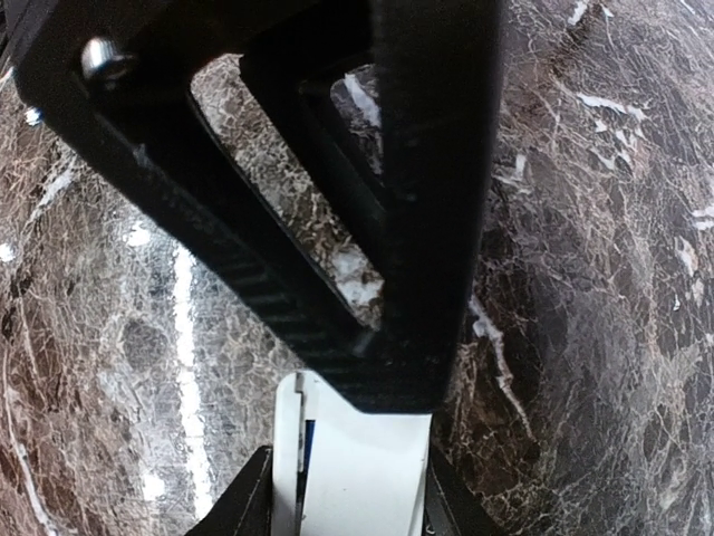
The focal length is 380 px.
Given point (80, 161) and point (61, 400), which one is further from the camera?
point (80, 161)

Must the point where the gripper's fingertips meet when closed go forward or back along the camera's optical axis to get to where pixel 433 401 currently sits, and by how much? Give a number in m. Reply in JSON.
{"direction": "back", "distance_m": 0.037}

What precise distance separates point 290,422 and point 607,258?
4.45 inches

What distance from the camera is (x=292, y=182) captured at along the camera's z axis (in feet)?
0.387

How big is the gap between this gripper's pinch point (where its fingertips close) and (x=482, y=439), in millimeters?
39

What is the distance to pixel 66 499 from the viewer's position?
91mm

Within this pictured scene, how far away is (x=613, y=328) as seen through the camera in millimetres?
104

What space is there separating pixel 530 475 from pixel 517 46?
0.164 meters

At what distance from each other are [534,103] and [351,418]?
0.129 meters

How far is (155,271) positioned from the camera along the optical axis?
111 mm

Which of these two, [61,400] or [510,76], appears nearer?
[61,400]

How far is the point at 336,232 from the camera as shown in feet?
0.372

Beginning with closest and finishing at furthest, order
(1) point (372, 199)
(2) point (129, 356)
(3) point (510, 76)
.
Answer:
(1) point (372, 199) → (2) point (129, 356) → (3) point (510, 76)

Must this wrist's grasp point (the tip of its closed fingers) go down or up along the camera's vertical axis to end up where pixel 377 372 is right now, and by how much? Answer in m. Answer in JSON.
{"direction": "up", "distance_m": 0.037}

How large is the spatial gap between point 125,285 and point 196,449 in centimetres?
5.6

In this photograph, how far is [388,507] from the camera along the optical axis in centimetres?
7.0

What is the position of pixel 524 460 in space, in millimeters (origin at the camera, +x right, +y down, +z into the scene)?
(53, 57, 95)

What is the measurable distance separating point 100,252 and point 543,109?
0.170 meters

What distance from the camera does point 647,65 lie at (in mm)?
136

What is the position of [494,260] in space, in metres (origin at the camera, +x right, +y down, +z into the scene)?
(0.045, -0.002, 0.111)

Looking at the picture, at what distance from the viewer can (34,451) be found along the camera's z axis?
0.094m

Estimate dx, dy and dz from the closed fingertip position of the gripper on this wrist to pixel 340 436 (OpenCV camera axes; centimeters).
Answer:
(-0.2, -1.7, -1.8)

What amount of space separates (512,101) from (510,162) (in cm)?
2.9

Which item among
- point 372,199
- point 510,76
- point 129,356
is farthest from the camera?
point 510,76

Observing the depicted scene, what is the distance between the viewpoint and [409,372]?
53 millimetres

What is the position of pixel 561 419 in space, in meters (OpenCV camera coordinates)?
(0.066, 0.046, 0.098)
